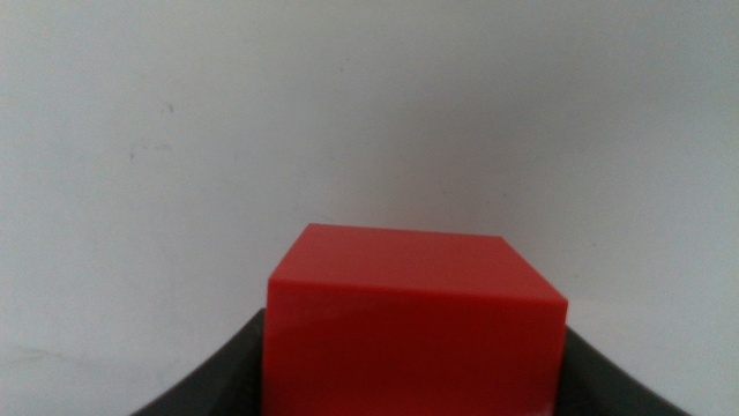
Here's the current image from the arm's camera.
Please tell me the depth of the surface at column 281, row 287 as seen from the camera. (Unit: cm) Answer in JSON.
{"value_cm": 9.4}
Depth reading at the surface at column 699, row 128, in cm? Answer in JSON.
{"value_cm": 15.1}
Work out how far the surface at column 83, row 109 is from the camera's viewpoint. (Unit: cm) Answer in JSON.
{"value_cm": 16.2}
